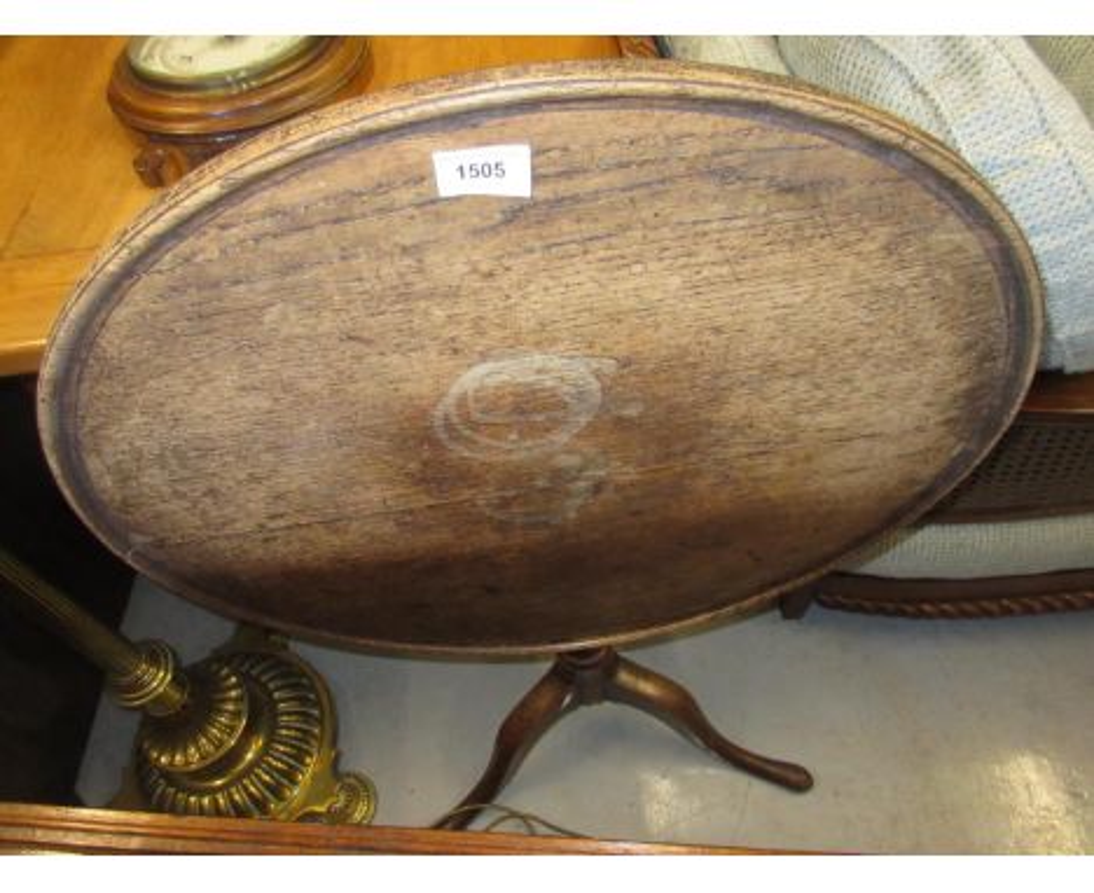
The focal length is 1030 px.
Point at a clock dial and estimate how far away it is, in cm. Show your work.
Location: (211, 57)
Edge pixels: (129, 61), (319, 38)
Size in the image = √((319 - 129)² + (61 - 38)²) = 191 px
Real size ≈ 15.4 cm
Depth = focal length × real size / size in the image = 1030 × 15.4 / 191 = 83.0 cm
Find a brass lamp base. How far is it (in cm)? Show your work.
Location: (244, 742)
Edge pixels: (141, 728), (370, 781)
Size in the image = √((370 - 141)² + (781 - 728)²) = 235 px
Real size ≈ 26.2 cm
Depth = focal length × real size / size in the image = 1030 × 26.2 / 235 = 114.8 cm
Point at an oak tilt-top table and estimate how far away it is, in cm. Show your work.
Location: (538, 370)
Edge pixels: (47, 433), (1036, 307)
Size in the image = √((1036 - 47)² + (433 - 307)²) = 997 px
Real size ≈ 55.0 cm
Depth = focal length × real size / size in the image = 1030 × 55.0 / 997 = 56.8 cm
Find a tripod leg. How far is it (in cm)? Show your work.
Location: (693, 721)
Edge pixels: (613, 674), (807, 788)
Size in the image = √((807 - 613)² + (788 - 674)²) = 225 px
Real size ≈ 23.9 cm
Depth = focal length × real size / size in the image = 1030 × 23.9 / 225 = 109.4 cm
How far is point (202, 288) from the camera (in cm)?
51.7
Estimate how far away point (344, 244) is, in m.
0.508
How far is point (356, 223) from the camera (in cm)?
50.1
